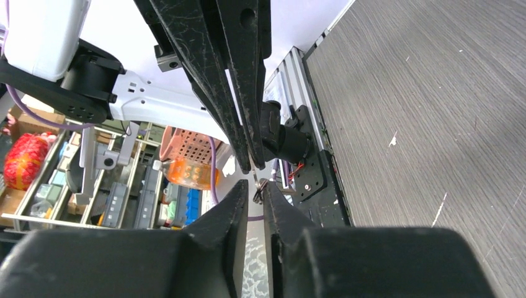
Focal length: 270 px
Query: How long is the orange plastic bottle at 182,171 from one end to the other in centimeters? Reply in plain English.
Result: I'd guess 18.4 cm.
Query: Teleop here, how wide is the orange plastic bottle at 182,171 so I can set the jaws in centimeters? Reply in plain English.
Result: 7.9 cm or so.
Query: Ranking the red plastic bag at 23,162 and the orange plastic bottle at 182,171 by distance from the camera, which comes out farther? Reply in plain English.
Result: The red plastic bag.
